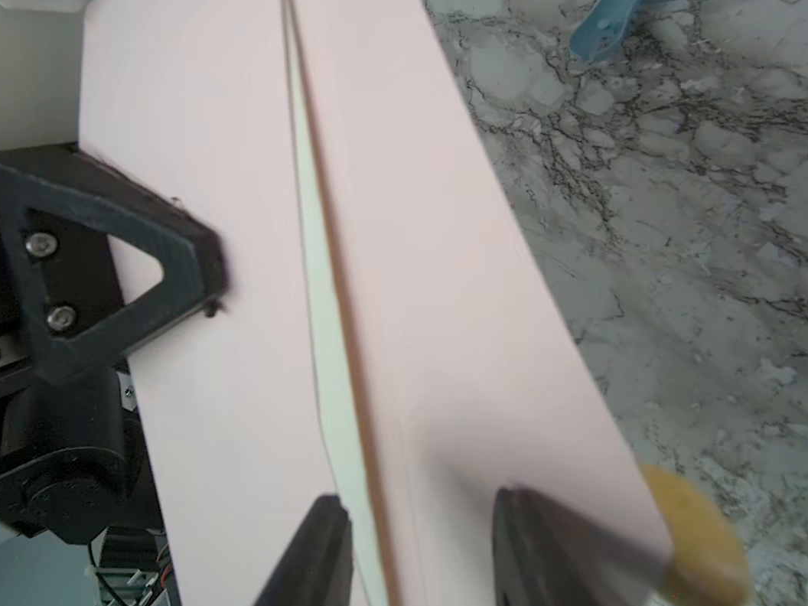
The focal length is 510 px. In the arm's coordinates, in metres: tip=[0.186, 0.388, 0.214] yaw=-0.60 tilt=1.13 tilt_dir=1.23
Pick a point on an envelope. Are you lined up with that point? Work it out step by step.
Envelope: at (382, 373)
Going straight down, the gripper lands at: (616, 581)
Gap right in the picture ~ -0.002 m
Gap up in the picture ~ 0.024 m
Picture right, in the arm's axes = (cos(yaw), sin(yaw)) = (cos(-0.60), sin(-0.60)) = (0.825, -0.565)
Picture up, in the arm's axes = (-sin(yaw), cos(yaw)) = (0.565, 0.825)
Move = gap right * picture right + gap up * picture up = -0.002 * (0.825, -0.565) + 0.024 * (0.565, 0.825) = (0.012, 0.021) m
New position = tip + move = (0.186, 0.388) + (0.012, 0.021) = (0.198, 0.409) m
Length of the move = sqrt(0.012**2 + 0.021**2) = 0.024 m
Lined up (within 0.02 m)? 0.024 >= 0.02, so no
